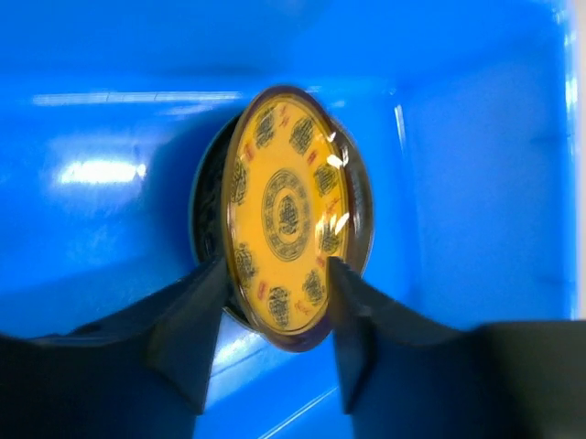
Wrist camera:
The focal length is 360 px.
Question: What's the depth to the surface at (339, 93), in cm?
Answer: 28.1 cm

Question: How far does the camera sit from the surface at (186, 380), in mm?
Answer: 85 mm

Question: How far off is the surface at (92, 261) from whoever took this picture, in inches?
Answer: 7.1 in

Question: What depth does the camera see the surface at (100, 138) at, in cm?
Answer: 18.0 cm

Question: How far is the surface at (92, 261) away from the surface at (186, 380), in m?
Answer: 0.125 m

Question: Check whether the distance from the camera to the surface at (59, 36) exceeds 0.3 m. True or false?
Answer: false

